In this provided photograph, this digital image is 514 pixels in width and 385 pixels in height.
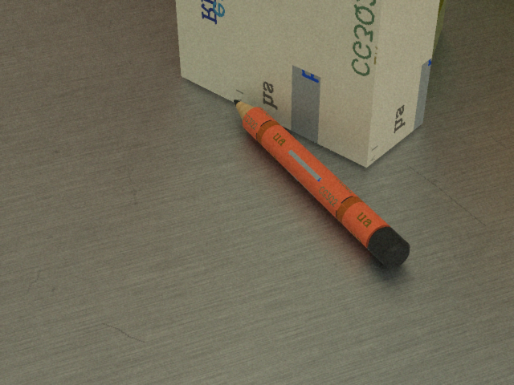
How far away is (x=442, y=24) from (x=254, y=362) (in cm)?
20.8

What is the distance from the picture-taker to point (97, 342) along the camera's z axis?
0.259 m

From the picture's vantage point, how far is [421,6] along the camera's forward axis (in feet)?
0.986

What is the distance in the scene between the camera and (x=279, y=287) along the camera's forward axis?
276 mm

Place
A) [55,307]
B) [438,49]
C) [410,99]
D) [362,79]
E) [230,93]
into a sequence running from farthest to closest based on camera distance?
1. [438,49]
2. [230,93]
3. [410,99]
4. [362,79]
5. [55,307]

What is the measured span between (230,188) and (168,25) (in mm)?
124

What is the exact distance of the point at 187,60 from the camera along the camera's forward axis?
363 mm

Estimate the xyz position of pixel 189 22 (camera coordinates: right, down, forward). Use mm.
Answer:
(-27, -68, 349)

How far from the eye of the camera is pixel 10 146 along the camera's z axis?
0.335 meters

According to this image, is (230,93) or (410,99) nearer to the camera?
(410,99)

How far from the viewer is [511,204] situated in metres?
0.306

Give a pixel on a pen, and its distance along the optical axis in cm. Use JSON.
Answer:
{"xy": [325, 187], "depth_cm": 29.9}

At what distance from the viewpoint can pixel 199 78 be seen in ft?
1.191

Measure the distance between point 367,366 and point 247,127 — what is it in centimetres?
11.6

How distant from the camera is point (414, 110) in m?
0.332

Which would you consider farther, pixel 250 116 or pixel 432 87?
pixel 432 87

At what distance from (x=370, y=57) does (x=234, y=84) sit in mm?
73

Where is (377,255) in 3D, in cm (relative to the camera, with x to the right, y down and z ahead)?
(3.9, 2.0, 28.0)
